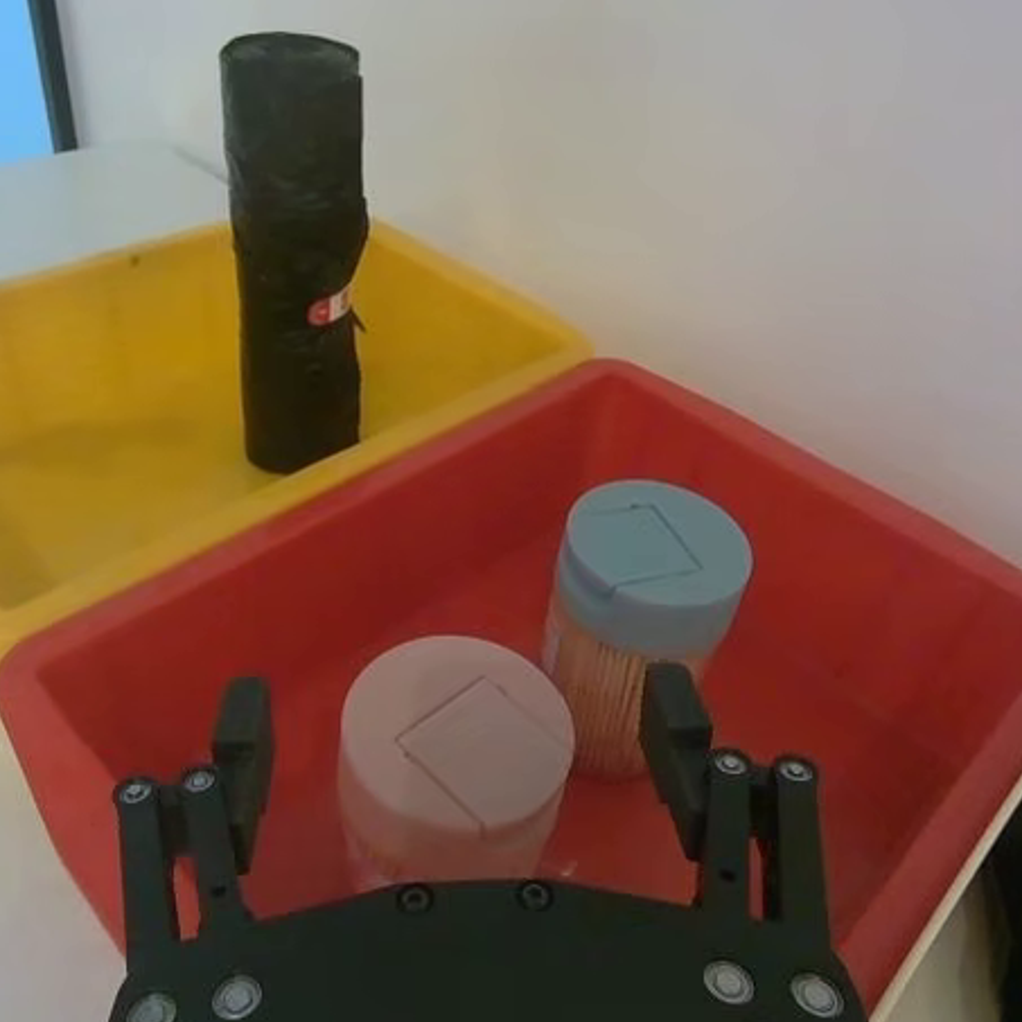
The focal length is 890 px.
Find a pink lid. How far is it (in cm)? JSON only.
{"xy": [456, 745], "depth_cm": 18.2}
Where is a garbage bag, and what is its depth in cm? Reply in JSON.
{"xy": [298, 247], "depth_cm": 30.4}
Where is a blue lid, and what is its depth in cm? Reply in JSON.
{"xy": [659, 560], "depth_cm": 22.9}
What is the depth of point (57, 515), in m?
0.347
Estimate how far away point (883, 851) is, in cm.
25.8
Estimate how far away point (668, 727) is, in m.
0.155
